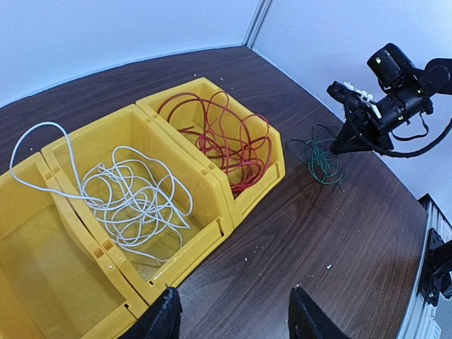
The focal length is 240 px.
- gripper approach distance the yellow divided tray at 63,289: 0.053 meters
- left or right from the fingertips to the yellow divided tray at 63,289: Left
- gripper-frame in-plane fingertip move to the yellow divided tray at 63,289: 0.172 meters to the left, 0.092 meters down
